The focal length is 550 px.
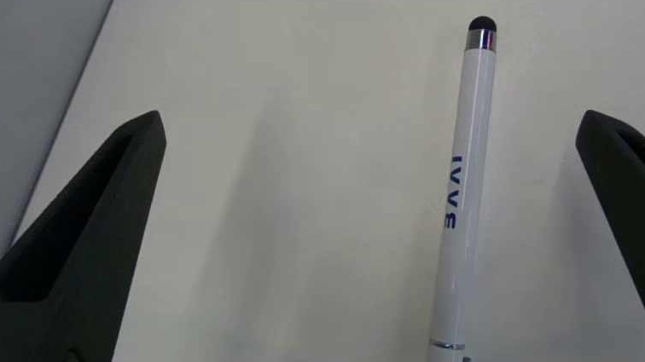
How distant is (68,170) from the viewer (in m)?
0.19

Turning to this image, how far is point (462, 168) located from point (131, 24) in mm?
125

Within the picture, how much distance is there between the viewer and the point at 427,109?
164mm

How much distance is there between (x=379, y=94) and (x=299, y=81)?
27 mm

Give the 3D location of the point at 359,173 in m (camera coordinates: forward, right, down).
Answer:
(0.167, 0.011, -0.003)

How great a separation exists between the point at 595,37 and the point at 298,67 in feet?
0.29

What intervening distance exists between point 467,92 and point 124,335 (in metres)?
0.13

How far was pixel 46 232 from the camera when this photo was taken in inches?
3.37

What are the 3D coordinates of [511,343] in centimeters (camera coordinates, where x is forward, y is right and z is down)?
(15.1, 5.2, 4.4)

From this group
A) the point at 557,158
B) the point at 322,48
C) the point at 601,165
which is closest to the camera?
the point at 601,165

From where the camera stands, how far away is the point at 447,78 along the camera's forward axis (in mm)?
164

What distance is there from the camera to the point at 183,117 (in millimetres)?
184

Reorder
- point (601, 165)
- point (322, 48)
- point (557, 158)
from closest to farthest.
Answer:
point (601, 165) → point (557, 158) → point (322, 48)

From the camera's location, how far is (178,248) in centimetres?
17.9

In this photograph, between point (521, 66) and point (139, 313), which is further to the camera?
point (139, 313)

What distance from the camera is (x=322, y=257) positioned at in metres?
0.17

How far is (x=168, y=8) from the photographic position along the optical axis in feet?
0.62

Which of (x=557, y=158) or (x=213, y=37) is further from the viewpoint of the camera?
(x=213, y=37)

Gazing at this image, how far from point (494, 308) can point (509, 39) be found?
78 millimetres

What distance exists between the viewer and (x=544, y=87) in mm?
156

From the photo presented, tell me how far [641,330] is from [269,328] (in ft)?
0.34

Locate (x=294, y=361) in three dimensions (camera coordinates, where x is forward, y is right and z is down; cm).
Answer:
(16.5, -0.8, 5.3)
